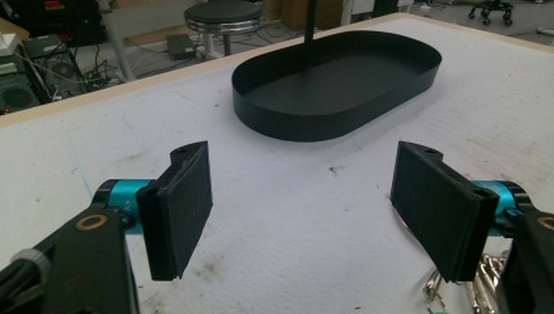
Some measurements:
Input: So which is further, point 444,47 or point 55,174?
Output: point 444,47
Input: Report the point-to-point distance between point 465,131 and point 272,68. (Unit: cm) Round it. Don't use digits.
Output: twenty-three centimetres
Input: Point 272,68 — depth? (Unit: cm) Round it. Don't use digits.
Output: thirty-seven centimetres
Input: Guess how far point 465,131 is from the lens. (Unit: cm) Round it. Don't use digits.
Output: twenty-eight centimetres
